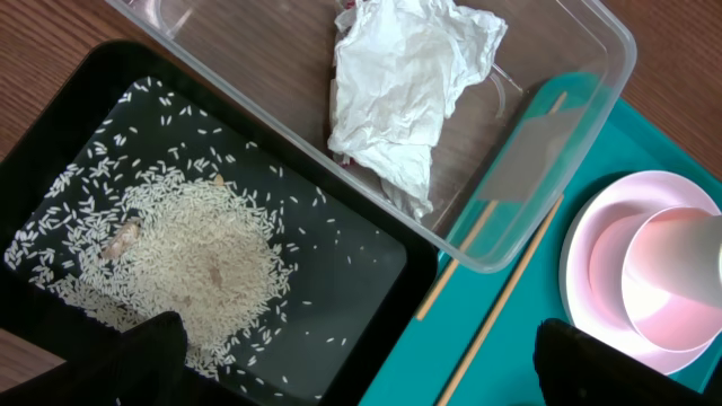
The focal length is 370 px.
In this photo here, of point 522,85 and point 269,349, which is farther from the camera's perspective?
point 522,85

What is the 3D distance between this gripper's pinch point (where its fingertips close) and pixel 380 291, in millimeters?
206

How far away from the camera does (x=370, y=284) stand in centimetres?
29.6

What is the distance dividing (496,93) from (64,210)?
0.35 m

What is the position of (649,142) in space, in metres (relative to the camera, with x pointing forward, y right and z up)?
(0.343, 0.271, 0.059)

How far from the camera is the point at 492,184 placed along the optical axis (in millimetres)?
289

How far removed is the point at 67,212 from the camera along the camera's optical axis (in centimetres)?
25.4

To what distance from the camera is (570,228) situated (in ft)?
1.07

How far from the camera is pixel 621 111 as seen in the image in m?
0.33

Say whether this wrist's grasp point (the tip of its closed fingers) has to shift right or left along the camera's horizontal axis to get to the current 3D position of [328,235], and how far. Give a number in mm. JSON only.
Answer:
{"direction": "left", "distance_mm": 25}

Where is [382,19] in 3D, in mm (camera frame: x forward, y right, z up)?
(250, 14, 127)

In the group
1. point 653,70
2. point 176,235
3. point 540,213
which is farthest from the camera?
point 653,70

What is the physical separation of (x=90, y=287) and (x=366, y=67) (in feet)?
0.81

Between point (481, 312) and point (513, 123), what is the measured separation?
0.17 meters

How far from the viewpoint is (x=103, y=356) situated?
0.07 meters

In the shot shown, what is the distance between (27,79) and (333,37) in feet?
0.71

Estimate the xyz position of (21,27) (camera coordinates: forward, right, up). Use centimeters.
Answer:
(25.1, -23.4, 12.2)

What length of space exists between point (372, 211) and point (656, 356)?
298 mm

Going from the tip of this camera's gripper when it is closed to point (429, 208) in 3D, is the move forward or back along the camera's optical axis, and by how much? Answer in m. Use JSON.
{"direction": "forward", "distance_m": 0.159}

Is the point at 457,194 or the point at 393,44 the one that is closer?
the point at 393,44

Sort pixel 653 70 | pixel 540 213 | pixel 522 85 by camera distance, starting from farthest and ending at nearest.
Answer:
pixel 653 70 → pixel 522 85 → pixel 540 213

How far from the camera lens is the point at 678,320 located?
0.32 m

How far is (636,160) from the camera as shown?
347 millimetres

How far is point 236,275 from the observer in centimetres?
27.5

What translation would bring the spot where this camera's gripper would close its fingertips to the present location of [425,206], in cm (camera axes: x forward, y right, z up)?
(15.7, 4.5, 3.2)

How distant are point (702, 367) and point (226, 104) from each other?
0.50 m

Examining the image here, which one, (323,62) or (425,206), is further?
(323,62)
